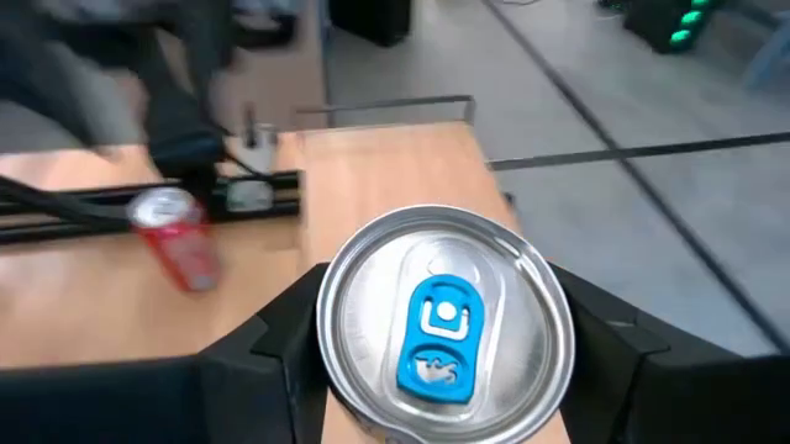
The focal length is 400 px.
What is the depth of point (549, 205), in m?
1.697
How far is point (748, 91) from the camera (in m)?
2.379
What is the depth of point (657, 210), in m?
1.706
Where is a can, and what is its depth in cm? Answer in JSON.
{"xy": [166, 211], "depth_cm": 40.3}
